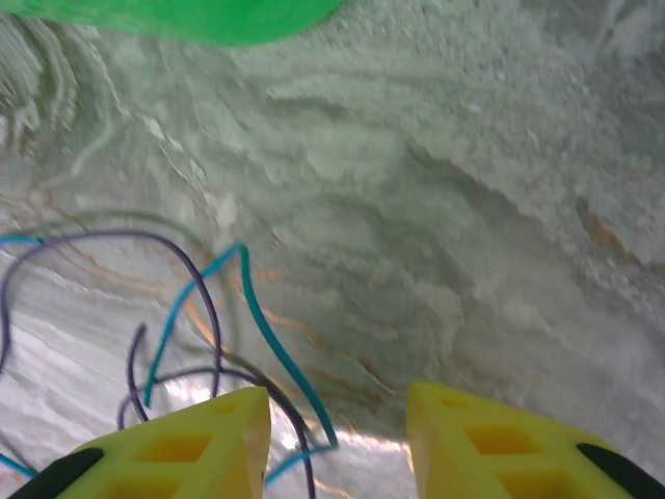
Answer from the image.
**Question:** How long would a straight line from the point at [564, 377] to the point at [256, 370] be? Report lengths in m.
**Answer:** 0.078 metres

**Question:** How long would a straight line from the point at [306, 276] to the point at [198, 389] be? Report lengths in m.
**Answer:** 0.046 metres

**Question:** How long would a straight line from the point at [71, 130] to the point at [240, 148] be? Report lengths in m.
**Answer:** 0.053 metres

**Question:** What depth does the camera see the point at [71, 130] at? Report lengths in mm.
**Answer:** 117 millimetres

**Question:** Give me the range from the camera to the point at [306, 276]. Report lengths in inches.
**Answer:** 4.2 inches

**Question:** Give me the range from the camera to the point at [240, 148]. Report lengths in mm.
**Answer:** 107 millimetres

